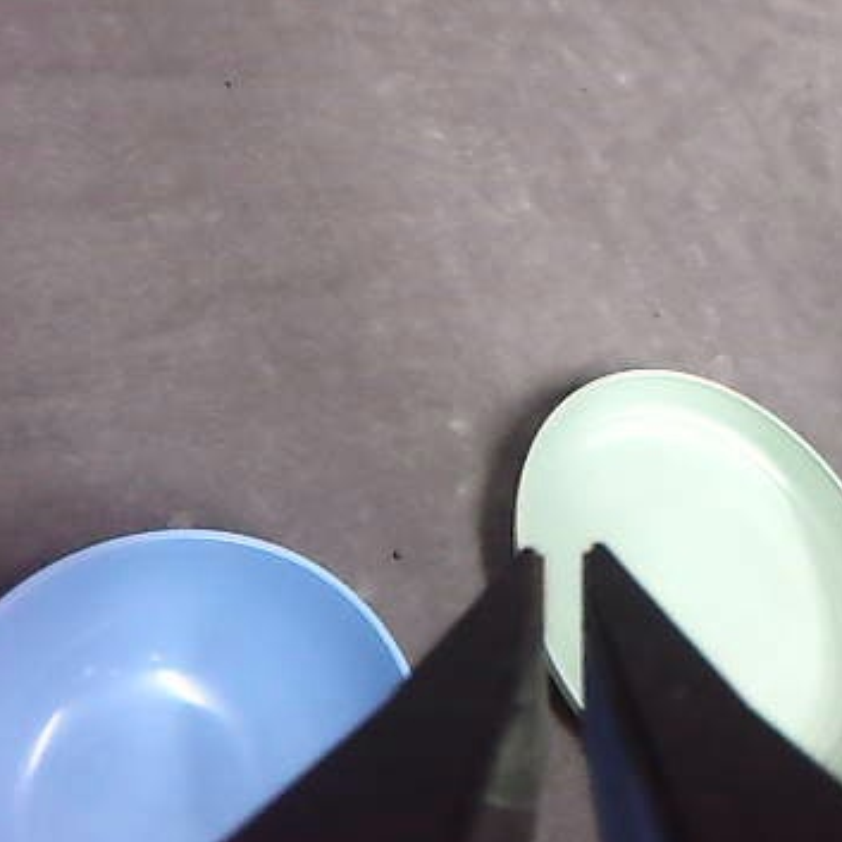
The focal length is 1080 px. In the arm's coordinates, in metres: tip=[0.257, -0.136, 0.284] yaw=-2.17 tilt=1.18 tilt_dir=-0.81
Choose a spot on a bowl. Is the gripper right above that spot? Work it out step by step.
Bowl: pixel (146, 712)
Where the gripper would land: below the picture
Gap right in the picture: about -0.022 m
Gap up in the picture: about 0.083 m
Picture right, in the arm's axes = (cos(yaw), sin(yaw)) = (cos(-2.17), sin(-2.17)) = (-0.564, -0.826)
Picture up, in the arm's axes = (-sin(yaw), cos(yaw)) = (0.826, -0.564)
Move = gap right * picture right + gap up * picture up = -0.022 * (-0.564, -0.826) + 0.083 * (0.826, -0.564) = (0.081, -0.029) m
Target = tip + move = (0.257, -0.136) + (0.081, -0.029) = (0.338, -0.165) m
Length of the move = sqrt(0.081^2 + (-0.029)^2) = 0.086 m
Lined up (within 0.02 m)? 0.086 >= 0.02, so no
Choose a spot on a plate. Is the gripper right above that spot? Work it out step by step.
Plate: pixel (728, 559)
Where the gripper would land: below the picture
Gap right in the picture: about 0.206 m
Gap up in the picture: about 0.198 m
Picture right, in the arm's axes = (cos(yaw), sin(yaw)) = (cos(-2.17), sin(-2.17)) = (-0.564, -0.826)
Picture up, in the arm's axes = (-sin(yaw), cos(yaw)) = (0.826, -0.564)
Move = gap right * picture right + gap up * picture up = 0.206 * (-0.564, -0.826) + 0.198 * (0.826, -0.564) = (0.047, -0.282) m
Target = tip + move = (0.257, -0.136) + (0.047, -0.282) = (0.304, -0.418) m
Length of the move = sqrt(0.047^2 + (-0.282)^2) = 0.286 m
Lined up (within 0.02 m)? 0.286 >= 0.02, so no
